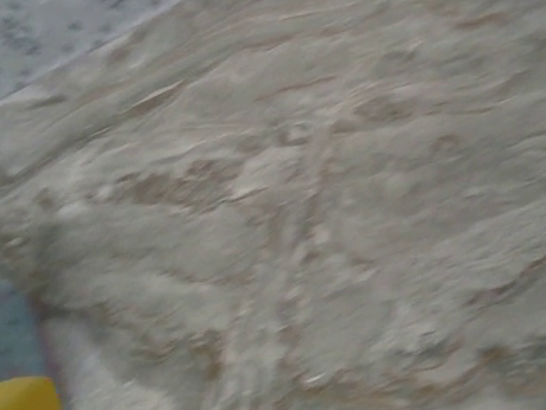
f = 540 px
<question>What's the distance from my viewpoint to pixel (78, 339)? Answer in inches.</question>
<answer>14.7 in</answer>
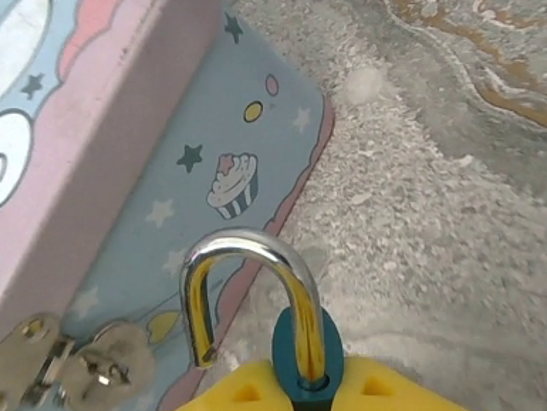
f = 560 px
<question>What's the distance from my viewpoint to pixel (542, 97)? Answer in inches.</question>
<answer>5.2 in</answer>
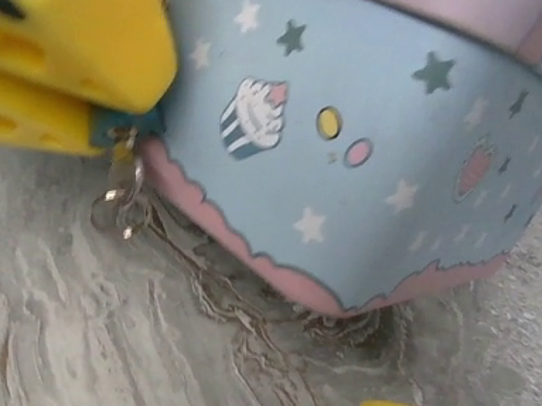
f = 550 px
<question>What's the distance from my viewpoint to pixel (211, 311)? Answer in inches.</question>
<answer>8.2 in</answer>
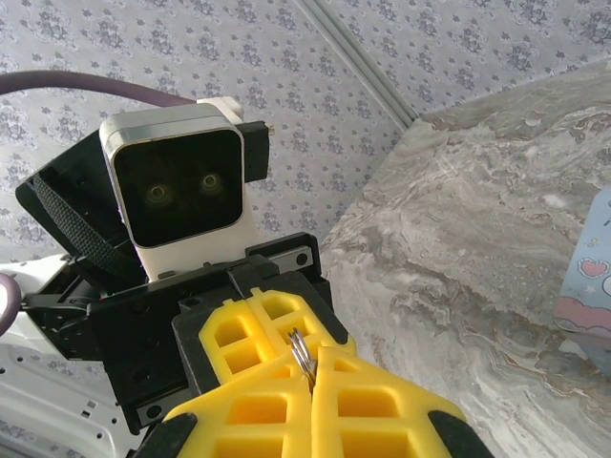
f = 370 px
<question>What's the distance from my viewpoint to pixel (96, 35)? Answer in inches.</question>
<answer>25.8 in</answer>
